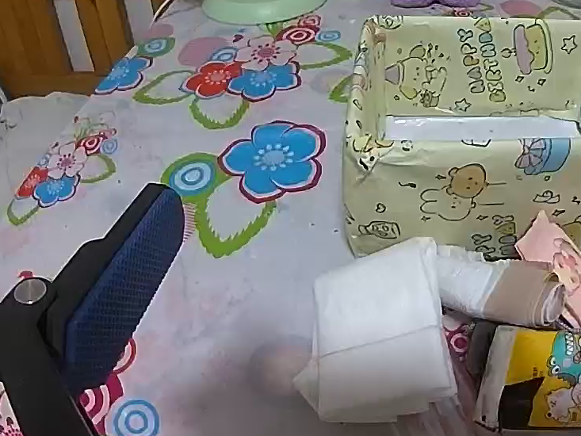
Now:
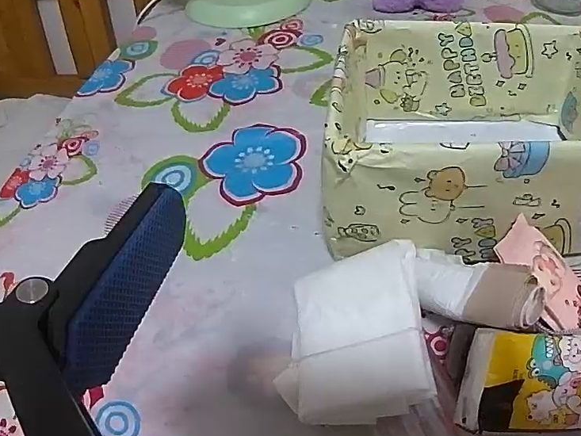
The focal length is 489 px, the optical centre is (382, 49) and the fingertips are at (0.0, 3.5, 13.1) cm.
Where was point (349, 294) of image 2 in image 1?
[368, 291]
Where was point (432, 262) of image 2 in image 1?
[453, 259]
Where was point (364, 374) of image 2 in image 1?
[383, 372]
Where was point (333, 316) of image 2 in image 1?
[352, 314]
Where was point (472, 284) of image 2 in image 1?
[493, 282]
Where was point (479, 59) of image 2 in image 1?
[499, 54]
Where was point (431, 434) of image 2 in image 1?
[450, 431]
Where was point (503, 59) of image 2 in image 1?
[523, 54]
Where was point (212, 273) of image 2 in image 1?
[232, 270]
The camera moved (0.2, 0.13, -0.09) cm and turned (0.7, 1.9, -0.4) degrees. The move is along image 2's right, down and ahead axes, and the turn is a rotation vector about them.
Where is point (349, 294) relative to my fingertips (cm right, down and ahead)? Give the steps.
Match in image 1: (368, 291)
Lens distortion: too large to triangulate
Depth by eye ~ 21.6 cm
Right of the camera ~ -1.6 cm
Down from the camera ~ 11.9 cm
Offset = (right, down, depth) - fingertips = (-1.6, 11.9, 21.6) - (0.0, 3.5, 13.1) = (-1.6, 8.4, 8.5) cm
Would the fingertips close on that exact spot? no
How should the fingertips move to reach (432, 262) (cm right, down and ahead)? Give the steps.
Match in image 1: (453, 259)
Lens distortion: too large to triangulate
Depth by eye ~ 24.2 cm
Right of the camera ~ 2.6 cm
Down from the camera ~ 11.3 cm
Offset = (right, down, depth) - fingertips = (2.6, 11.3, 24.2) - (0.0, 3.5, 13.1) = (2.6, 7.8, 11.1) cm
Would the fingertips close on that exact spot? no
